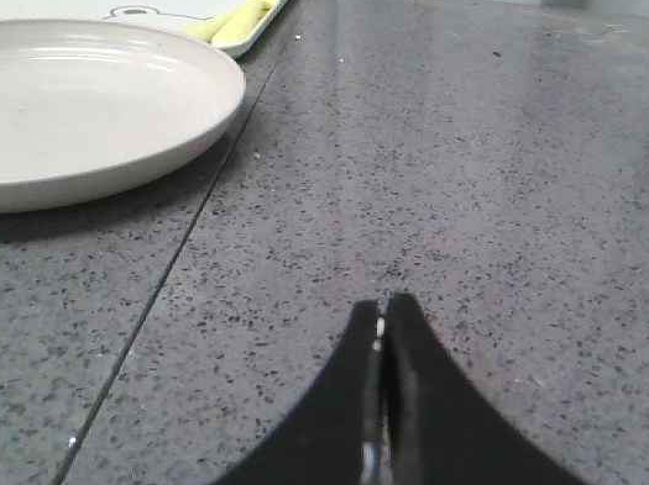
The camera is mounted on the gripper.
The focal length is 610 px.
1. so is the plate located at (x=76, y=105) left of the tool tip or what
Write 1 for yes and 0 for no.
1
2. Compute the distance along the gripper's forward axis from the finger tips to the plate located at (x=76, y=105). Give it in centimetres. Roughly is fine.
22
